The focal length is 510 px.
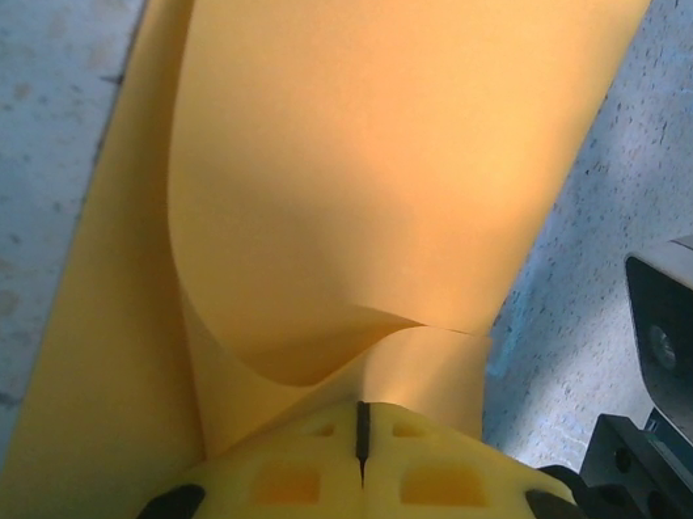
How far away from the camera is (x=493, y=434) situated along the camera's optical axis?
0.163m

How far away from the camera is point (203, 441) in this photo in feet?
0.234

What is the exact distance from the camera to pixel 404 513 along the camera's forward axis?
58 millimetres

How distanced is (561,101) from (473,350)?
0.060 meters

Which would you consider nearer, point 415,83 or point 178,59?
point 178,59

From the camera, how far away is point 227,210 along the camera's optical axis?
0.060 metres

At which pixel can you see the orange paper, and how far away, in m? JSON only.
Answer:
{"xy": [368, 155], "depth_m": 0.074}

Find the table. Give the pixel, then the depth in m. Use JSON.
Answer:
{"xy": [3, 126], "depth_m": 0.041}

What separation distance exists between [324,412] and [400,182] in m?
0.040

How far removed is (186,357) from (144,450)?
13mm

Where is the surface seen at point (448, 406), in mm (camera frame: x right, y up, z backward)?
(25, -36, -124)

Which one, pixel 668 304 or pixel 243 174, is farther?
pixel 668 304

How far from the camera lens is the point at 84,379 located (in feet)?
0.178

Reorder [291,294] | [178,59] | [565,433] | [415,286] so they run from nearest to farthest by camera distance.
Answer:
[178,59]
[291,294]
[415,286]
[565,433]

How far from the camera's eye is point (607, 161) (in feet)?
0.485

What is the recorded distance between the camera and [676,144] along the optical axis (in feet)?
0.661

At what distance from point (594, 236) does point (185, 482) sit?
0.146 m

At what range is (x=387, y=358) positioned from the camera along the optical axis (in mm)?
96

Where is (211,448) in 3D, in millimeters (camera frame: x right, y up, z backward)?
(-19, -26, -72)
